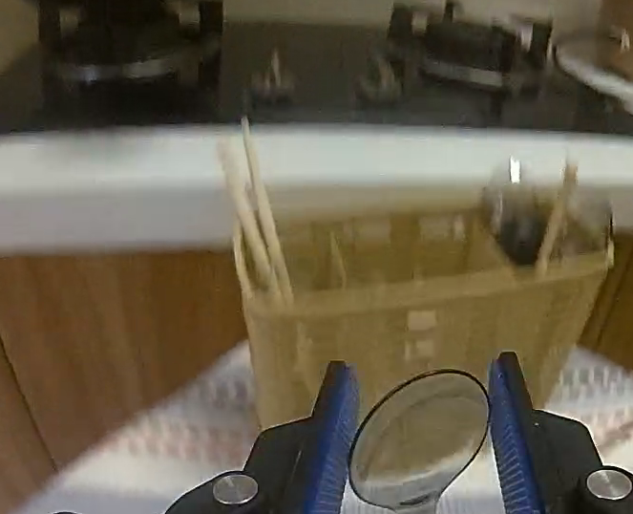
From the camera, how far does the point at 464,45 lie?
2.118 feet

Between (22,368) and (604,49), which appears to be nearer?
(22,368)

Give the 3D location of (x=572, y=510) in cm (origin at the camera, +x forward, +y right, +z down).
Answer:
(7.3, 3.5, 3.7)

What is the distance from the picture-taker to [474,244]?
32.6 centimetres

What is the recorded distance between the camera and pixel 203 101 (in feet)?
1.656

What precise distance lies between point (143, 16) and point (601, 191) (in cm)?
48.4

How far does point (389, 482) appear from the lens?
0.395ft

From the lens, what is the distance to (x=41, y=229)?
0.389 meters

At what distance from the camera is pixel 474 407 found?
0.399ft

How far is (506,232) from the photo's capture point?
0.321 metres

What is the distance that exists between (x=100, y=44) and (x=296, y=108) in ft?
0.828

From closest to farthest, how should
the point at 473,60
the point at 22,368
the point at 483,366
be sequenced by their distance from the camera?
the point at 483,366, the point at 22,368, the point at 473,60

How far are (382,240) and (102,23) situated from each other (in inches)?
16.84

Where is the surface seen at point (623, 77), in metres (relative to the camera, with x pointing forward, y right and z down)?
(0.742, 0.441, -0.263)

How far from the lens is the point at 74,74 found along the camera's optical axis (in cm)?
55.3

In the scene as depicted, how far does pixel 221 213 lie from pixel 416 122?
19.4 cm

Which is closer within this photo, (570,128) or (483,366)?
(483,366)

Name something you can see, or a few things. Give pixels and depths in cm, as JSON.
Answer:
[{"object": "metal spoon", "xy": [422, 450], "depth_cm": 12.1}, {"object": "slatted utensil basket", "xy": [427, 326], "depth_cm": 26.3}]
